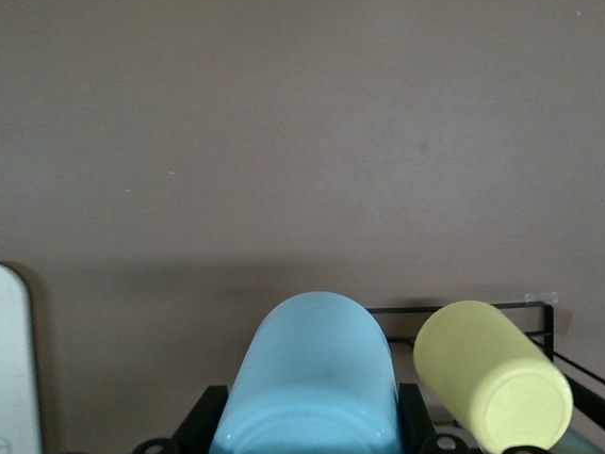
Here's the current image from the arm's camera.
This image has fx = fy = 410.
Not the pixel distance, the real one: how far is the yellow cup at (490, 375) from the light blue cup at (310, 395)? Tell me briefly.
Roughly 12.7 centimeters.
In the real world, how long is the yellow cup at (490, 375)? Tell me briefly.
My estimate is 10.4 centimeters.
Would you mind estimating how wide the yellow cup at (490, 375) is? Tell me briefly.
roughly 6.1 centimeters
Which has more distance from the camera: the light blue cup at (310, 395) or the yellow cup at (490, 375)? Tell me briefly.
I'd go with the yellow cup.
